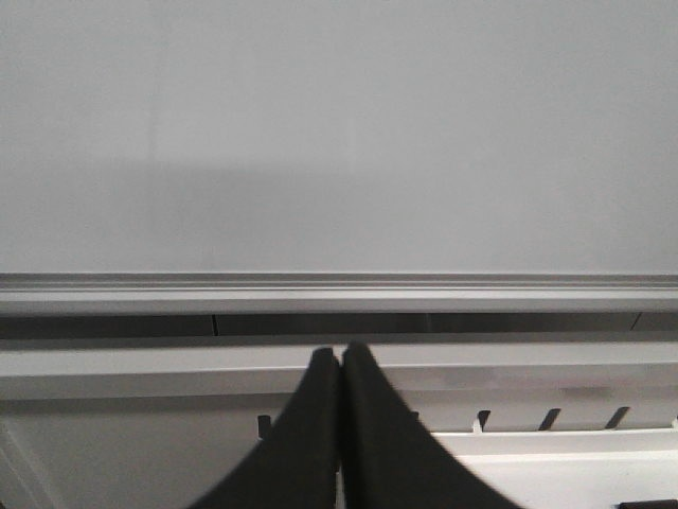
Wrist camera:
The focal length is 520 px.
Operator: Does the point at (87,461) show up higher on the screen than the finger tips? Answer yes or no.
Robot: no
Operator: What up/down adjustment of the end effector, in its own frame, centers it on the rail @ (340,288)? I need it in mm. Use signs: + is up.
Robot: -24
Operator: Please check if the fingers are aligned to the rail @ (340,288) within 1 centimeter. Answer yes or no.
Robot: no
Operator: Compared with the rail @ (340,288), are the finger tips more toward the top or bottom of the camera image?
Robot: bottom
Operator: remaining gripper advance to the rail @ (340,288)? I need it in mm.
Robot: 99
